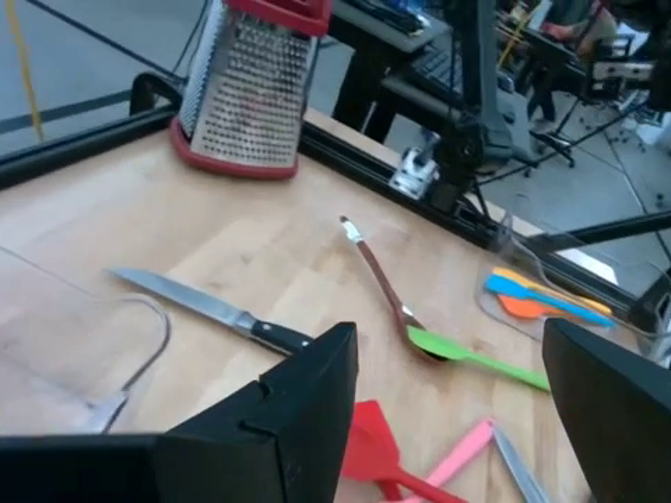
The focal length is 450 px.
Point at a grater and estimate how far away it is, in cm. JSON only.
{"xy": [241, 116], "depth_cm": 51.6}
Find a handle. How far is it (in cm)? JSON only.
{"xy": [408, 481], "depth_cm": 32.2}
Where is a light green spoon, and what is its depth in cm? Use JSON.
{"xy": [436, 344], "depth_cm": 45.4}
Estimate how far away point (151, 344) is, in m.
0.342
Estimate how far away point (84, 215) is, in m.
0.409
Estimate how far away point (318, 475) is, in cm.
7.7
